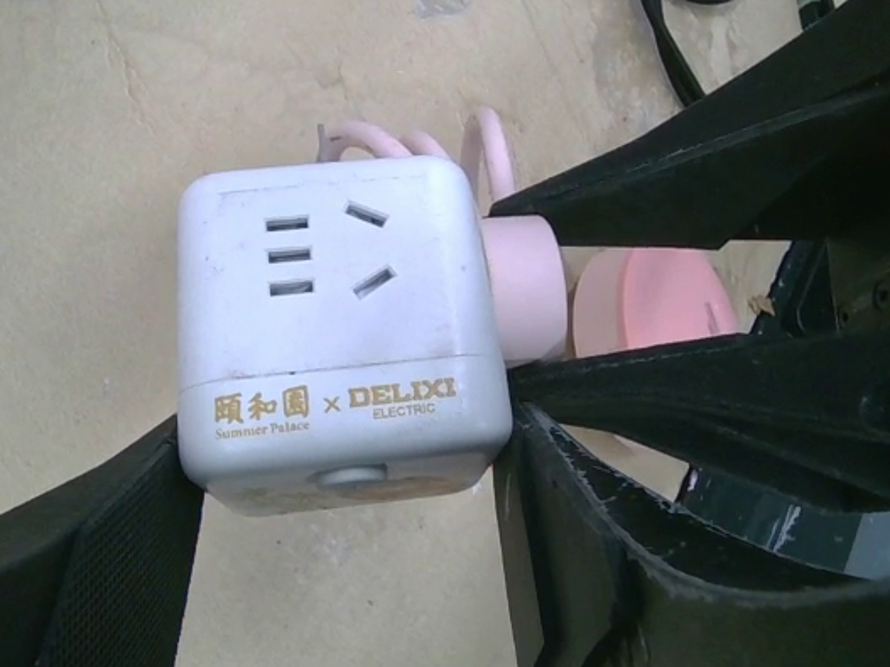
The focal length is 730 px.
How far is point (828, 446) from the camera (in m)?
0.130
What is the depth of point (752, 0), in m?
0.461
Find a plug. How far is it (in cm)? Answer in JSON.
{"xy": [345, 402], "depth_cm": 11.8}
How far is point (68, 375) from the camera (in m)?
0.247
